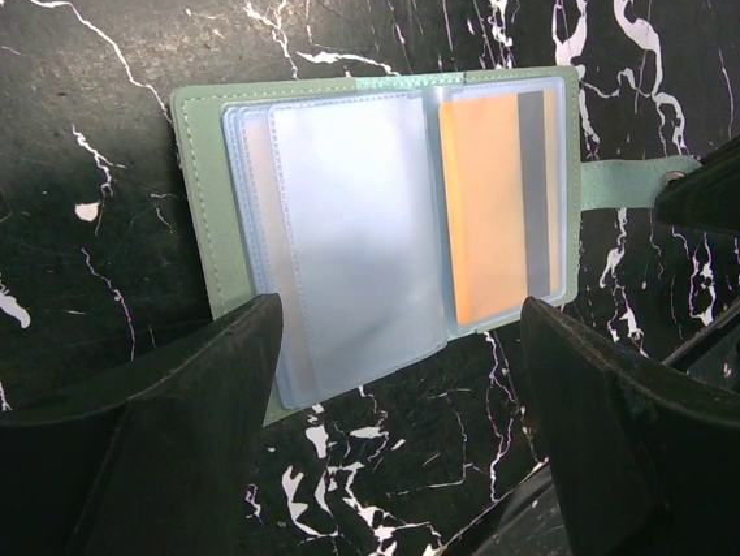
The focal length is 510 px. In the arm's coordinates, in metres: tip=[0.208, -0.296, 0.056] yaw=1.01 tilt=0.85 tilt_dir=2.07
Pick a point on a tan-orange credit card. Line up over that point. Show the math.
Tan-orange credit card: at (498, 138)
Going straight down, the gripper lands at: (365, 291)
Error right in the picture ~ 0.056 m
Error up in the picture ~ 0.052 m
Picture right, in the arm's axes = (cos(yaw), sin(yaw)) = (cos(1.01), sin(1.01)) = (0.532, 0.847)
Picture up, in the arm's axes = (-sin(yaw), cos(yaw)) = (-0.847, 0.532)
Move = error right * picture right + error up * picture up = 0.056 * (0.532, 0.847) + 0.052 * (-0.847, 0.532) = (-0.014, 0.075) m
Target = tip + move = (0.208, -0.296) + (-0.014, 0.075) = (0.194, -0.221) m
Length of the move = sqrt((-0.014)**2 + 0.075**2) = 0.076 m
Lined up before moving (within 0.02 m)? 0.076 >= 0.02, so no
